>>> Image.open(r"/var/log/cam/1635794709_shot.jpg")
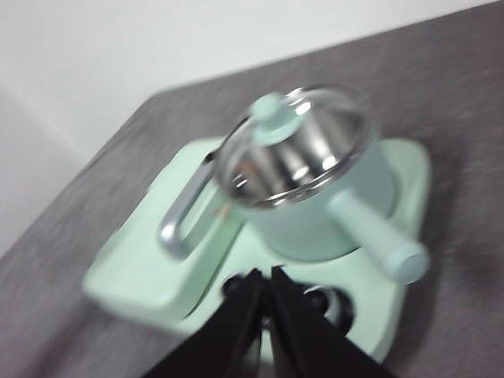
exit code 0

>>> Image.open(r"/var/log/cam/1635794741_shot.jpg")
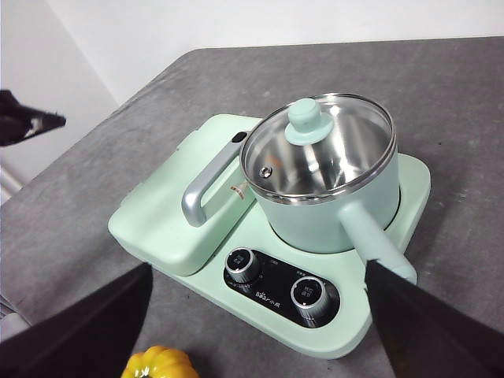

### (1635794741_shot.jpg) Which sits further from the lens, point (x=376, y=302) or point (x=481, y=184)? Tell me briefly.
Farther: point (x=481, y=184)

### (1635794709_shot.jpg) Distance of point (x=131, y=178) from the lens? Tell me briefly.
Point (x=131, y=178) sits about 80.5 centimeters away.

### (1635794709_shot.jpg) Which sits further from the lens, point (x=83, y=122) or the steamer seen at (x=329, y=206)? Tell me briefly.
My answer is point (x=83, y=122).

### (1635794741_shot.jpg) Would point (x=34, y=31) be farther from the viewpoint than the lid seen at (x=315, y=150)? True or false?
true

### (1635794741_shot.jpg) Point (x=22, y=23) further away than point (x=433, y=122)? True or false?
true

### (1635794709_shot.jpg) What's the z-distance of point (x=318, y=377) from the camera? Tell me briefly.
Point (x=318, y=377) sits about 6.9 centimeters away.

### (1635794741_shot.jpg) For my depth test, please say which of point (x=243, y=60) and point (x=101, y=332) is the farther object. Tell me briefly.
It's point (x=243, y=60).

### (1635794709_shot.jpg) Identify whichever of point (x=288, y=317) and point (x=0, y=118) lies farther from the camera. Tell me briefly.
Probably point (x=0, y=118).

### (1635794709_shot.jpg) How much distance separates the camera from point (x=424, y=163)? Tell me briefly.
38.9 centimeters or so.

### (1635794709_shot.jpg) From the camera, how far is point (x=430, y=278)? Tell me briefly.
36.3 centimeters or so.

